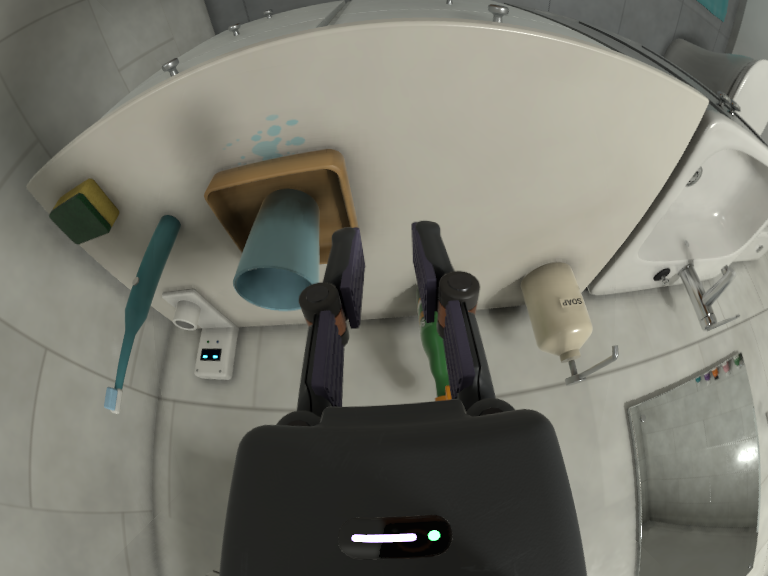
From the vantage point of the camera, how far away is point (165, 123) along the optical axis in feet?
0.577

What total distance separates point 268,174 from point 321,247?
0.419ft

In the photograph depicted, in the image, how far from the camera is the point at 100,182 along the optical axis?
204 mm

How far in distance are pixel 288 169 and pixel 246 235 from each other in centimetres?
12.2

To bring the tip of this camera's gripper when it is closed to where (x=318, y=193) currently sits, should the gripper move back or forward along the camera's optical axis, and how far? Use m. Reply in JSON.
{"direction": "forward", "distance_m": 0.131}

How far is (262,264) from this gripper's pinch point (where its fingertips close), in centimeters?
11.2

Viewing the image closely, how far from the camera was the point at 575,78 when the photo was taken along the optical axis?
0.160m

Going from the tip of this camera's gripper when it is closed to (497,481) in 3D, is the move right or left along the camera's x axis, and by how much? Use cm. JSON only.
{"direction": "right", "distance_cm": 1.8}

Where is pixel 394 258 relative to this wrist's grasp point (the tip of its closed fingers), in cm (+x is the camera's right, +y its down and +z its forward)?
(1.1, -2.5, 23.5)

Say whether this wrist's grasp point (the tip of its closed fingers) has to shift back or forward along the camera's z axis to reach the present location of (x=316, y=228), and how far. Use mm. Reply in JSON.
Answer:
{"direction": "forward", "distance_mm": 122}

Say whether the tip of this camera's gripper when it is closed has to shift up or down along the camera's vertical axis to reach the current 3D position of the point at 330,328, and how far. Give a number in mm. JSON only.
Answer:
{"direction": "down", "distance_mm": 25}

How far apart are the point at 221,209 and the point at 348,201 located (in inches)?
4.97

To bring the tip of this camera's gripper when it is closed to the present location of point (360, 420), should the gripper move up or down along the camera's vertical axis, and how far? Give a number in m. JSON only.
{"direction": "down", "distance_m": 0.041}

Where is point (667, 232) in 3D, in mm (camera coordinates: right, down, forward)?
(633, -124, 433)

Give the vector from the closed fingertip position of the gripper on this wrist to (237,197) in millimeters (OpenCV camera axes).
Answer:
(-147, -78, 123)

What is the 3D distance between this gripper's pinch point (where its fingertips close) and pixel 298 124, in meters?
0.154

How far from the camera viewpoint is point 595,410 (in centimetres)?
39.8

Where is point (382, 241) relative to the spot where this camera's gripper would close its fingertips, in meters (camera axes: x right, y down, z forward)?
(-0.004, -0.042, 0.205)

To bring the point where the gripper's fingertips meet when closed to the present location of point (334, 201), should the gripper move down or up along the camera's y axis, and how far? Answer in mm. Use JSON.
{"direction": "up", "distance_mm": 73}

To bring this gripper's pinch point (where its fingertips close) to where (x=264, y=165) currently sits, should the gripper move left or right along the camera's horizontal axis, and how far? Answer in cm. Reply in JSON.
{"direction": "left", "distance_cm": 10.3}
